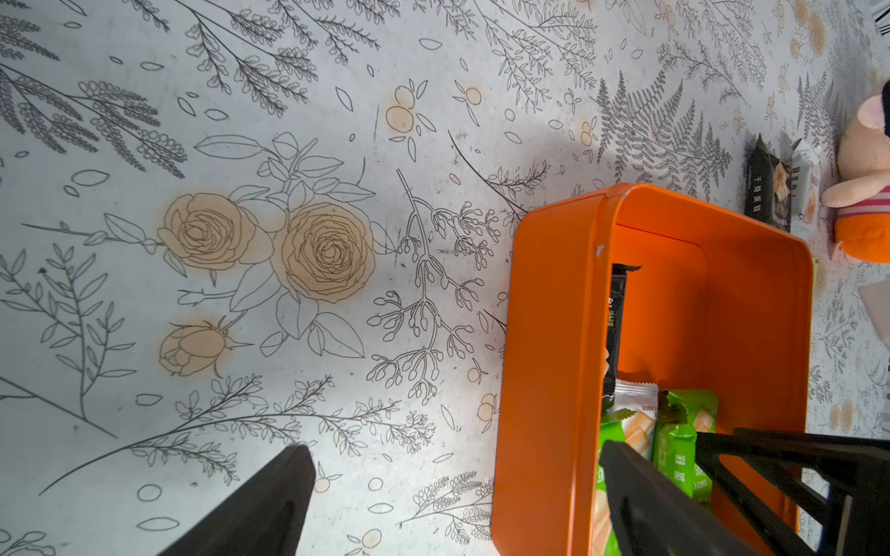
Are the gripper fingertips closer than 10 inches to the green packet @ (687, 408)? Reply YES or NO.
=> YES
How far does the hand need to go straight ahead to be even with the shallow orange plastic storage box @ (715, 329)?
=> 5.4 inches
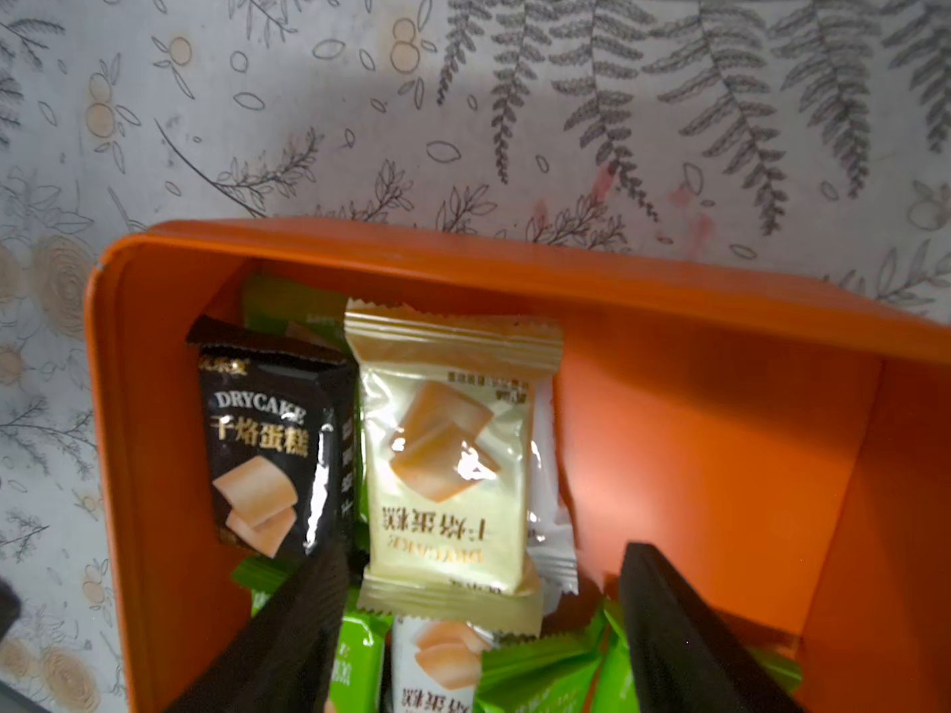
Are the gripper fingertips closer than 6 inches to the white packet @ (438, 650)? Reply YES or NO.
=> YES
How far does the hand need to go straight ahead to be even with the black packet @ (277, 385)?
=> 1.5 inches
